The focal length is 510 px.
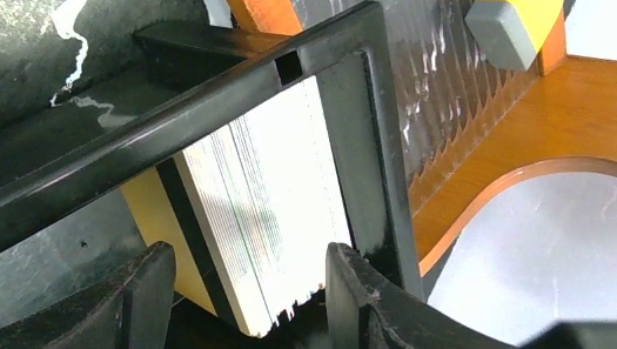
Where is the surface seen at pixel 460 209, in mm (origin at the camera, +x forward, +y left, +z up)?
(278, -80, -19)

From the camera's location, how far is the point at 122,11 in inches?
6.61

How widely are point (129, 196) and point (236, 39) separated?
7.1 centimetres

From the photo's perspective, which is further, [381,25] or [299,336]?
[299,336]

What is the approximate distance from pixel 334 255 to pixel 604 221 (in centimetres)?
29.4

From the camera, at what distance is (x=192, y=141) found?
0.112 meters

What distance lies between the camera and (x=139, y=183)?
16.7 centimetres

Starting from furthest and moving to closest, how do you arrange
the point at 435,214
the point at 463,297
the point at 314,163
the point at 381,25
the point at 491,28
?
the point at 463,297 → the point at 435,214 → the point at 491,28 → the point at 314,163 → the point at 381,25

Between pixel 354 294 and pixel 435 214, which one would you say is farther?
pixel 435 214

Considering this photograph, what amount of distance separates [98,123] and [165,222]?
0.150ft

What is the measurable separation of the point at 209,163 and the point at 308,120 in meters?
0.036

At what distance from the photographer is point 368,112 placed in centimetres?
15.3

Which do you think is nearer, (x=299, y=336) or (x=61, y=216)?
(x=61, y=216)

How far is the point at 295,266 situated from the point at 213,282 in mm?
30

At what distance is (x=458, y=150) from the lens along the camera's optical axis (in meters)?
0.307

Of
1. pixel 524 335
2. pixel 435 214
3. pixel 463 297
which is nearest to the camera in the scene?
pixel 435 214

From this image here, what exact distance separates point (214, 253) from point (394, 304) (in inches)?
3.08

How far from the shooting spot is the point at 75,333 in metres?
0.077

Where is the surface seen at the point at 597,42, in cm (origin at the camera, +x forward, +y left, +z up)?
(39.3, -21.3, 9.7)

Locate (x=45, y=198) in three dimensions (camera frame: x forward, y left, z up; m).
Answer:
(0.095, 0.051, -0.005)

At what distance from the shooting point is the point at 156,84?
15.3 cm

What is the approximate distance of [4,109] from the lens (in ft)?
0.500

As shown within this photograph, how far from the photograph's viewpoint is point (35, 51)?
6.06 inches
